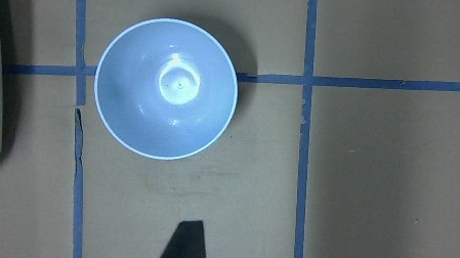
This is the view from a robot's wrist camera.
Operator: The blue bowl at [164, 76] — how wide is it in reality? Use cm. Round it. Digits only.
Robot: 14
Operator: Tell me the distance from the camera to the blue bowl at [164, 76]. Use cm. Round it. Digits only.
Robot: 51
